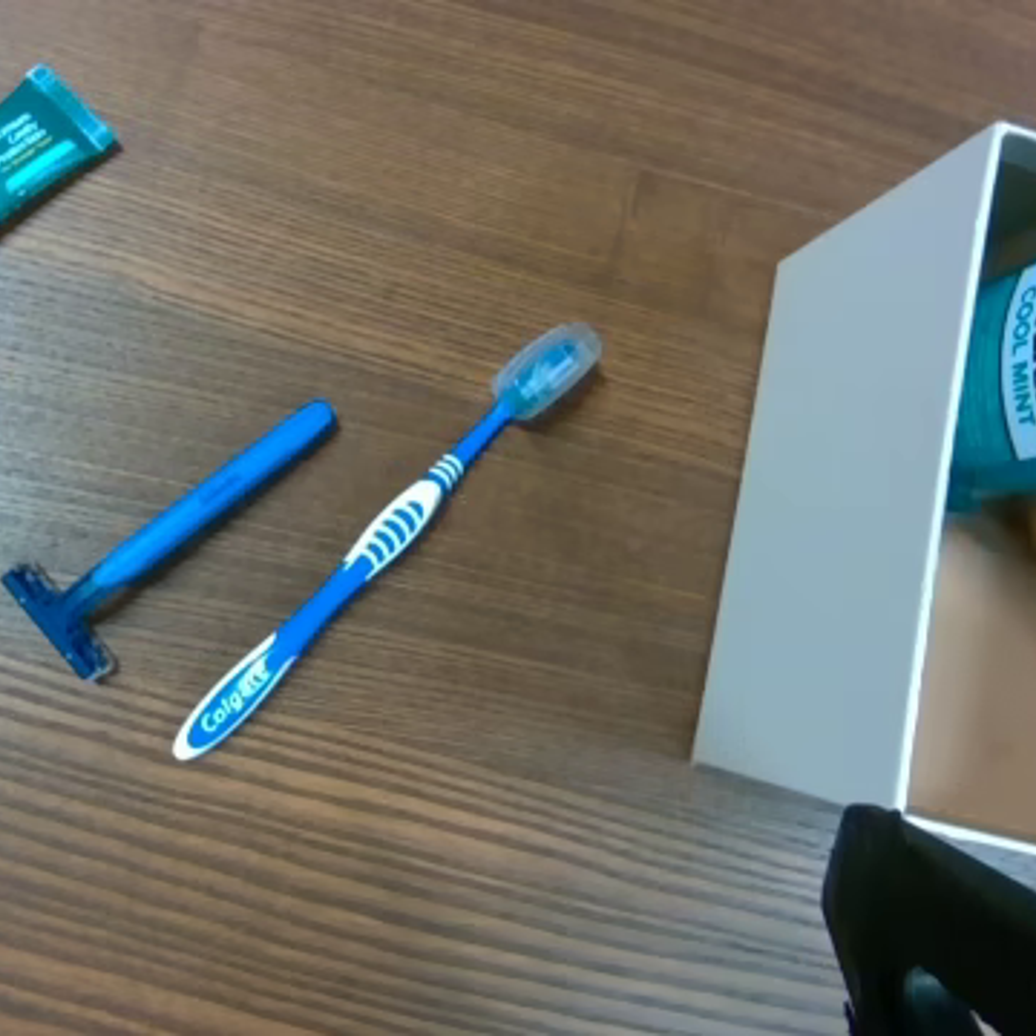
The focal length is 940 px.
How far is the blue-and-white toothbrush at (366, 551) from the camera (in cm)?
29.8
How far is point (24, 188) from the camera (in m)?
0.292
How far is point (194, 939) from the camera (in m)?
0.284
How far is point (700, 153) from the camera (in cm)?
34.4
